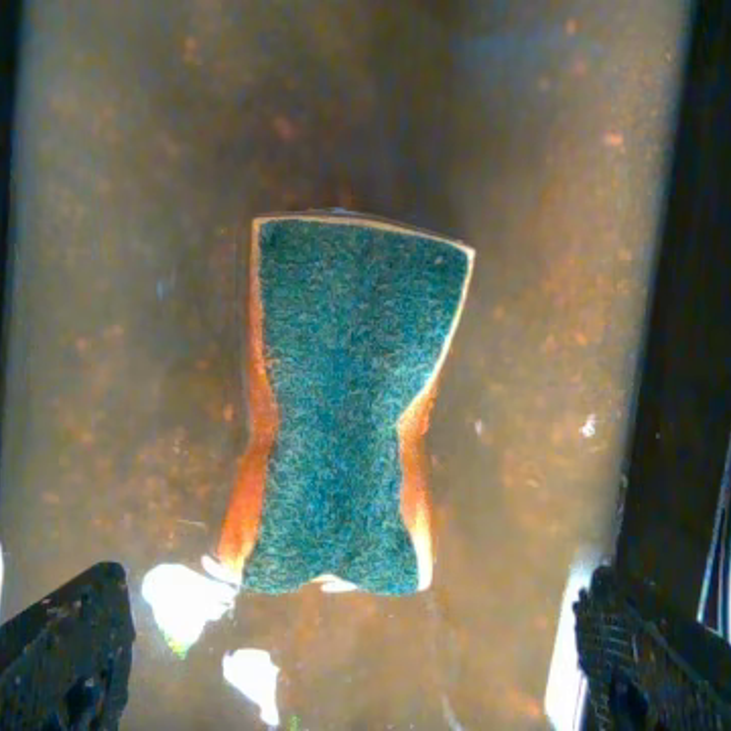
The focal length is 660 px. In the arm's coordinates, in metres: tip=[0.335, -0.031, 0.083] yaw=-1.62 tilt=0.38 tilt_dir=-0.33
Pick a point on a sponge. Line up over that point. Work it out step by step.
Sponge: pixel (358, 281)
Spot straight below the gripper: (325, 494)
Offset right in the image ~ 0.008 m
Offset up in the image ~ 0.048 m
Image right, in the arm's axes = (cos(yaw), sin(yaw)) = (cos(-1.62), sin(-1.62)) = (-0.049, -0.999)
Image up, in the arm's axes = (-sin(yaw), cos(yaw)) = (0.999, -0.049)
Move = offset right * image right + offset up * image up = 0.008 * (-0.049, -0.999) + 0.048 * (0.999, -0.049) = (0.048, -0.010) m
New position = tip + move = (0.335, -0.031) + (0.048, -0.010) = (0.383, -0.041) m
Length of the move = sqrt(0.048**2 + (-0.010)**2) = 0.049 m
Lined up before the move (within 0.02 m)? 0.049 >= 0.02, so no
